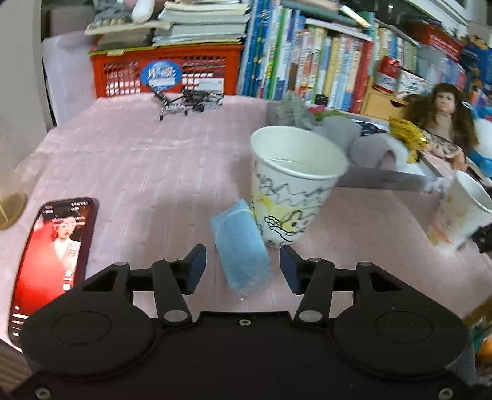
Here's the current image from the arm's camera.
**Question:** Along the viewing direction, how far away is the phone at (55,255)?
**Answer:** Measured from the camera, the phone at (55,255) is 14.8 centimetres away.

**Question:** the doodled paper cup at (294,188) how wide
**Answer:** The doodled paper cup at (294,188) has a width of 6.4 centimetres.

**Question:** Work out how long the doodled paper cup at (294,188) is.
**Answer:** A ruler laid along the doodled paper cup at (294,188) would read about 9.6 centimetres.

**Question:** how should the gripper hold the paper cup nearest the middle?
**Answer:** Grip its sides gently and keep it upright so the thin wall doesn't crush.

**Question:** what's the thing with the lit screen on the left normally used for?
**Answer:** calls, messages and apps

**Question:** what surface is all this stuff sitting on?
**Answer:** a table with a pale pink cover

